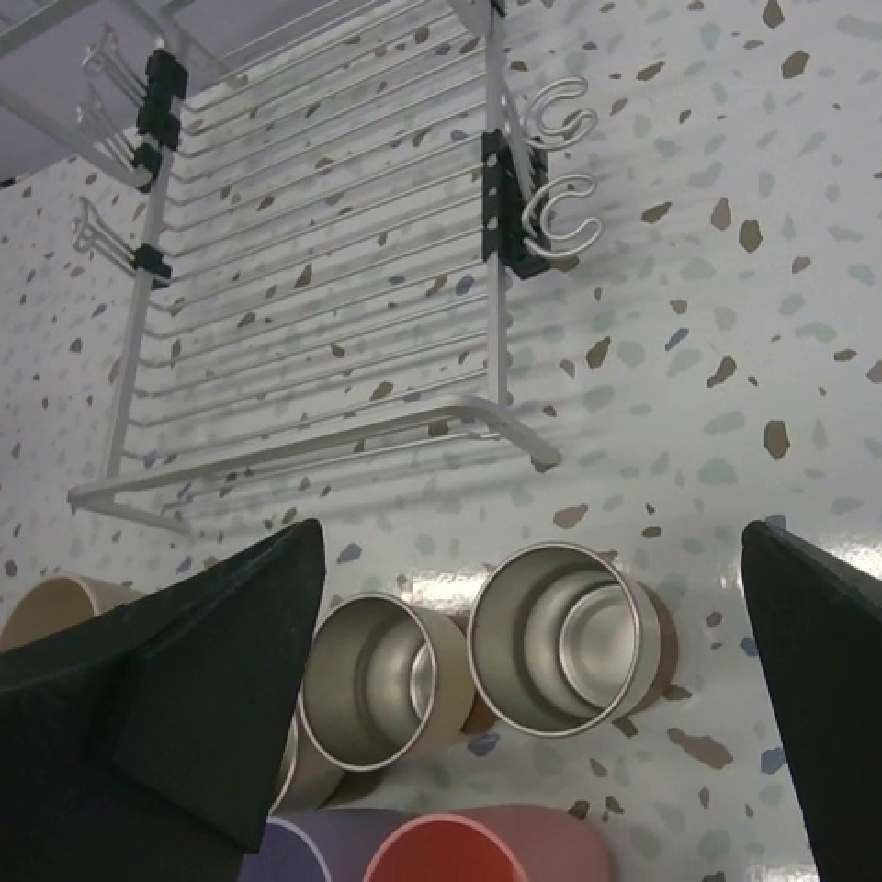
Question: If a zoomed-in crop is centered on the beige cup at x=59, y=601 and I want it on the small cup at x=386, y=697 instead, which way do I slide the crop, left or right?
A: left B: right
Answer: B

Question: Which way, right or left in the camera's view, would the small cup at x=386, y=697 move if kicked on the side turned away from the beige cup at x=59, y=601?
A: left B: right
Answer: A

